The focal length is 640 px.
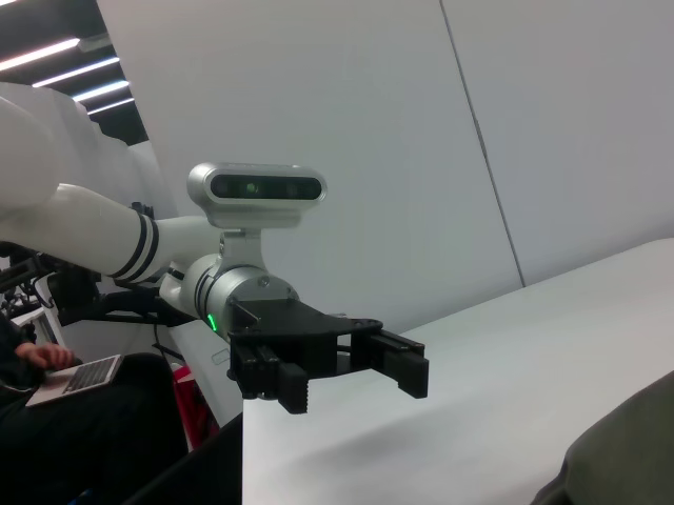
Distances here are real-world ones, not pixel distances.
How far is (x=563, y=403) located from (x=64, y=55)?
5.056 meters

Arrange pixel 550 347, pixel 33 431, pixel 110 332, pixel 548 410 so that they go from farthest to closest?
pixel 110 332, pixel 33 431, pixel 550 347, pixel 548 410

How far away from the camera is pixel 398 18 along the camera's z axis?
808mm

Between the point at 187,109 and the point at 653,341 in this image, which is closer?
the point at 653,341

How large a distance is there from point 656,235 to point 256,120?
0.570m

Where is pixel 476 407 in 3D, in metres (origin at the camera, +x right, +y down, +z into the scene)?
(0.115, 0.133, 0.555)

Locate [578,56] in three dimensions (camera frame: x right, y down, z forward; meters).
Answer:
(0.309, -0.261, 0.846)

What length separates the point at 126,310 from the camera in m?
1.697

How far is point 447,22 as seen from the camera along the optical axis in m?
0.816

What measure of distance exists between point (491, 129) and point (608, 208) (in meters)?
0.199

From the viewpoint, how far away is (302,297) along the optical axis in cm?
83.5

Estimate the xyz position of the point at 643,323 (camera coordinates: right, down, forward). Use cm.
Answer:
(28.6, 6.6, 61.2)

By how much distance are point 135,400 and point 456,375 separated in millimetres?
1279

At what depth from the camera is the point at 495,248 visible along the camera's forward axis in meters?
0.866

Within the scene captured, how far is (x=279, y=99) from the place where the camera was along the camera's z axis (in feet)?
2.625

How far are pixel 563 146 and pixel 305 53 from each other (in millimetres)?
364

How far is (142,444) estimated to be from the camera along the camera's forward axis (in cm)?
169.6

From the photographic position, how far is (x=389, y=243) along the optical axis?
844 mm

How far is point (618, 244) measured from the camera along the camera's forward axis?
88.9 centimetres

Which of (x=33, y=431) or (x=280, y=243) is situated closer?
(x=280, y=243)

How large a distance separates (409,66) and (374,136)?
9.8cm

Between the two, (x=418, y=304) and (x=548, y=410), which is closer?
(x=548, y=410)

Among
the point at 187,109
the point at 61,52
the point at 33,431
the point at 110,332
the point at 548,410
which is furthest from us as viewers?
the point at 61,52
